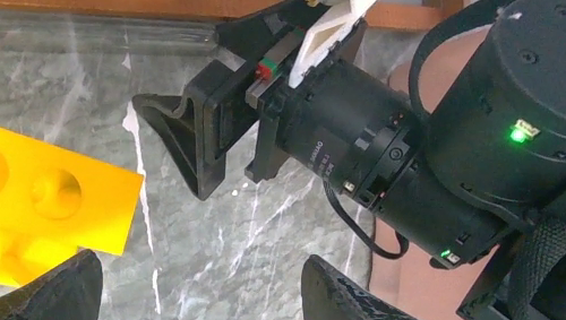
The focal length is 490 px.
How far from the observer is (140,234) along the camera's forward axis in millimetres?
310

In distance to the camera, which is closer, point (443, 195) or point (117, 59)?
point (443, 195)

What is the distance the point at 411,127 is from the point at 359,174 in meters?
0.032

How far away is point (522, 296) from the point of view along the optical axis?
20.4 centimetres

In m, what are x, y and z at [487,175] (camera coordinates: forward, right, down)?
(0.193, 0.075, 0.006)

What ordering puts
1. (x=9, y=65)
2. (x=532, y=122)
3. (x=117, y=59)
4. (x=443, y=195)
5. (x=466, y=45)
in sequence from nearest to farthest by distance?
(x=532, y=122)
(x=443, y=195)
(x=9, y=65)
(x=117, y=59)
(x=466, y=45)

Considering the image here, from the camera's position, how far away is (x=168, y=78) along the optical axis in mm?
326

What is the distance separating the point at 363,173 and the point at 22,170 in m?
0.152

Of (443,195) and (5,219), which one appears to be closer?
(5,219)

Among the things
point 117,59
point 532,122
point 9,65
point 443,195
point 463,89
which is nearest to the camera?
point 532,122

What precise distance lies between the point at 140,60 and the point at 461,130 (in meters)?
0.208

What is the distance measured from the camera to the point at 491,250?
0.235 m

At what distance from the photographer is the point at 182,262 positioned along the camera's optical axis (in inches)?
12.89

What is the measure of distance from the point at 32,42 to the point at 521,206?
10.41 inches

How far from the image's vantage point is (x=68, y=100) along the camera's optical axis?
0.286 m

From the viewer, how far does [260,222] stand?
1.207 feet

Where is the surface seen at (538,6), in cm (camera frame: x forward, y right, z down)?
(17.9, 8.4, -5.1)

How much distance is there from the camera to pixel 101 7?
277mm

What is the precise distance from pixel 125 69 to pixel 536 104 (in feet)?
0.769

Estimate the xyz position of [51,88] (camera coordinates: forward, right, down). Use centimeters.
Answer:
(28.0, -13.8, -4.3)

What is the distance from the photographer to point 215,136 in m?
0.222

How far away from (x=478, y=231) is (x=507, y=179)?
39 millimetres

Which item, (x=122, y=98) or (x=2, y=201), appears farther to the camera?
(x=122, y=98)
